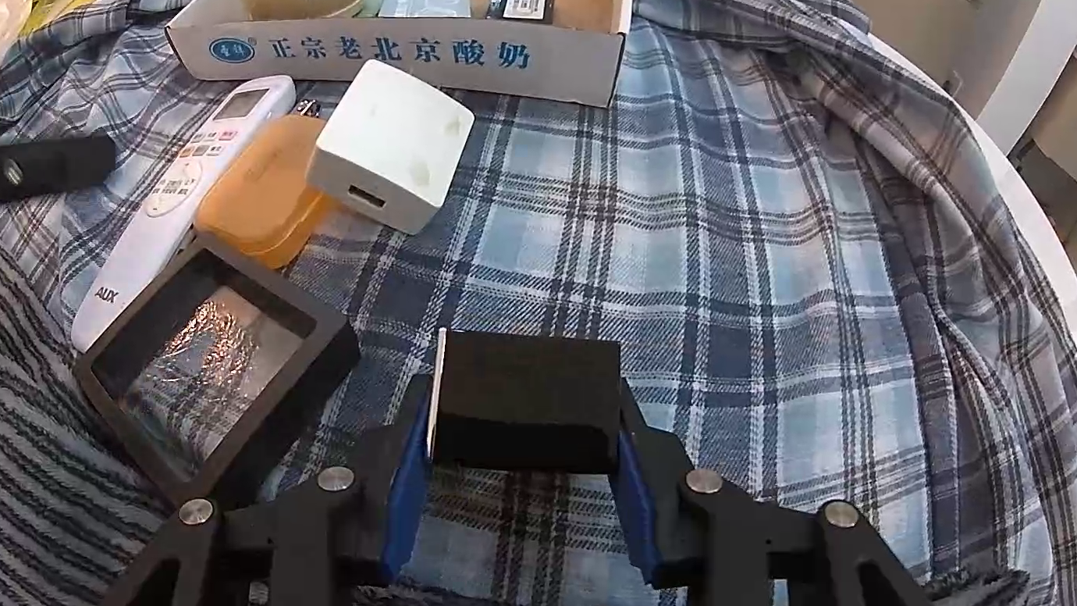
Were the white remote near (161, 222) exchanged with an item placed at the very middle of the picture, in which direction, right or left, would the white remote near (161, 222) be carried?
right
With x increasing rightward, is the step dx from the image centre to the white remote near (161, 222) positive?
no
